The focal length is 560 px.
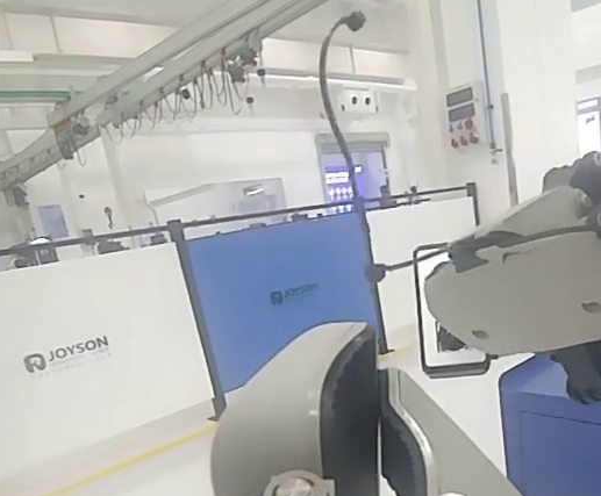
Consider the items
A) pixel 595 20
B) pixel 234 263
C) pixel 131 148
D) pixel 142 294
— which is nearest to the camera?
pixel 142 294

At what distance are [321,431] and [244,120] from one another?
587.6 centimetres

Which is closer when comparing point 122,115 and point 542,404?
point 542,404

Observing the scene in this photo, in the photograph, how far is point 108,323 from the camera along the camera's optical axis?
3.07 m

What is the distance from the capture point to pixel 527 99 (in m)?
4.65

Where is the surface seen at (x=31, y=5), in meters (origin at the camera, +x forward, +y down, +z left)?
(5.625, -2.053, 2.298)

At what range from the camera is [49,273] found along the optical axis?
9.576ft

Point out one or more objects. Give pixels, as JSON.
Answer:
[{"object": "tie", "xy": [355, 21]}]

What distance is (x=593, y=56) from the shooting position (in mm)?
6495

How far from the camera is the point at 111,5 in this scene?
19.307 ft

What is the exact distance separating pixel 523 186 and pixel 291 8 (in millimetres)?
2529

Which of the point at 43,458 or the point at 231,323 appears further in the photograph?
the point at 231,323

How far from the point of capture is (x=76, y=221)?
5.78 m

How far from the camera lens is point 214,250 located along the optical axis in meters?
3.47

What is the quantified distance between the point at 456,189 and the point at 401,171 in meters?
0.62

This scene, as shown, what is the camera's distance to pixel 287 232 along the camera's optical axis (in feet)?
12.44

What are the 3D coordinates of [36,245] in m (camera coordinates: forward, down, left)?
(2.959, 0.002, 1.278)

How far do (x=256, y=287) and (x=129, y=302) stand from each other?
0.80 metres
